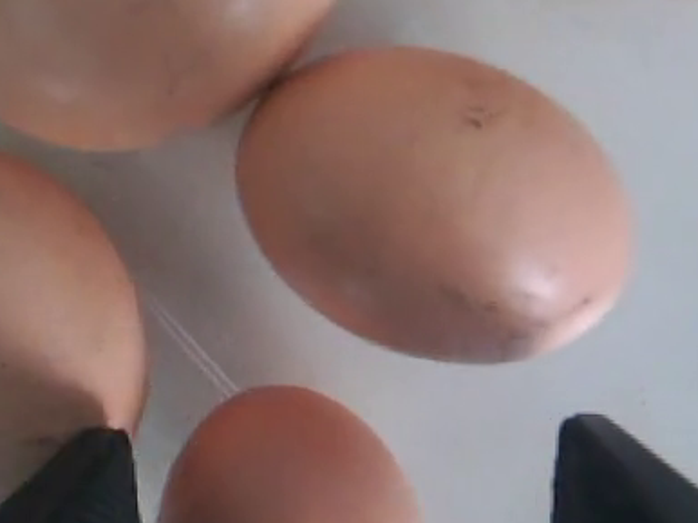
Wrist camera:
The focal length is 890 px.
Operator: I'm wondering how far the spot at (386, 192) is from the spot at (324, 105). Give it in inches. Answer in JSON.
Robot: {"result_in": 0.6}
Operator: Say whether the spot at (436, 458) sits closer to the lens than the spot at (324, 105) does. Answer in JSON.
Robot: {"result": false}
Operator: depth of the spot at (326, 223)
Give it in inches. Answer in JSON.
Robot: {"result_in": 4.3}
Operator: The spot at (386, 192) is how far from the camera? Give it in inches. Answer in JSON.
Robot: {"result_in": 4.2}
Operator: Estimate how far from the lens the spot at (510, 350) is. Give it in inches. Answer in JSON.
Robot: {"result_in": 4.5}
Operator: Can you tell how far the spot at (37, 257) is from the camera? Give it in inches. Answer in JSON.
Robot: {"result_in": 4.7}
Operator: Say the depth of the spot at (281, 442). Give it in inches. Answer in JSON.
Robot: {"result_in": 5.0}
